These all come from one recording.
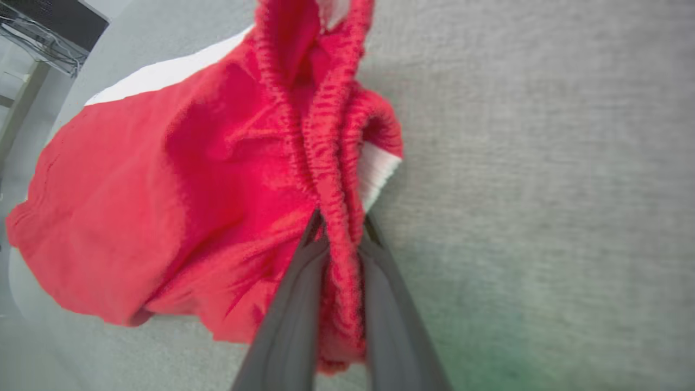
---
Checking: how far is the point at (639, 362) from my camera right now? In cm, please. ~6.7 cm
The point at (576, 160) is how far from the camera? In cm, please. ~8.3 cm
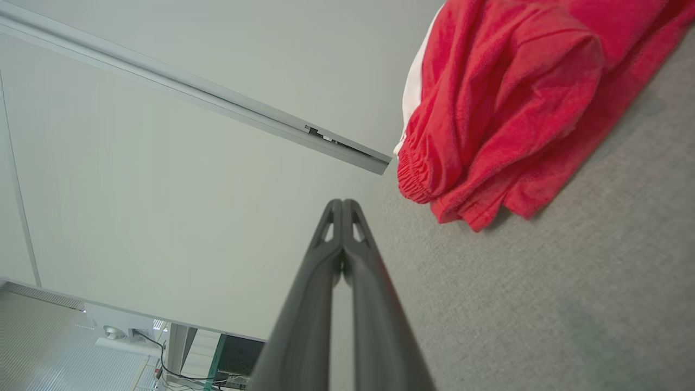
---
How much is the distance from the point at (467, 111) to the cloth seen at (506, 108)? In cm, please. ~2.2 cm
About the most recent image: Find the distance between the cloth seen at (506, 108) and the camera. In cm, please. ~15.4 cm
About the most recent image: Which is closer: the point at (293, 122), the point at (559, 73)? the point at (559, 73)
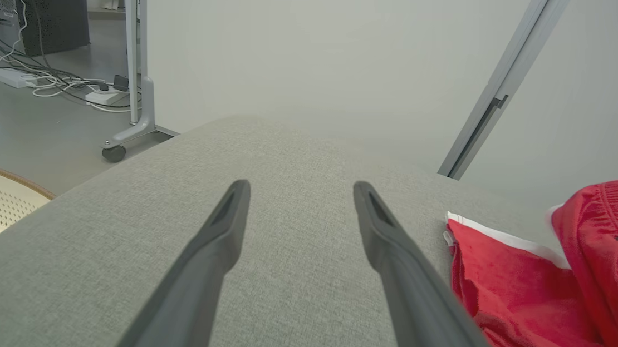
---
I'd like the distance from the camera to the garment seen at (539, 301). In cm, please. ~23.4 cm
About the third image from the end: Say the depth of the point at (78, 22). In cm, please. ~155.9 cm
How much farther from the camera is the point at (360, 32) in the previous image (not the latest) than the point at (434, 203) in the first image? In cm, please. 49.3 cm
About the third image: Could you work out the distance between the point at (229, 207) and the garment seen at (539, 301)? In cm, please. ~28.8 cm
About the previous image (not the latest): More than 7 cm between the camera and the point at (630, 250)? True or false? true
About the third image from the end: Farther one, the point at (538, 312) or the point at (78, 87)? the point at (78, 87)
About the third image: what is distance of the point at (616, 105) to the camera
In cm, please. ~59.6 cm
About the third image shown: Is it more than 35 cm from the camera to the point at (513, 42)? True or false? true
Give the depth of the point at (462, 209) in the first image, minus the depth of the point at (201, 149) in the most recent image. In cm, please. -28.9 cm
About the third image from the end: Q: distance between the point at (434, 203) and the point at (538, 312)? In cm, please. ~4.5 cm
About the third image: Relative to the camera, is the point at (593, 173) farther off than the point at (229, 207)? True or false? true
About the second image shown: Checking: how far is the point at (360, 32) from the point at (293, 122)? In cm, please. ~27.0 cm
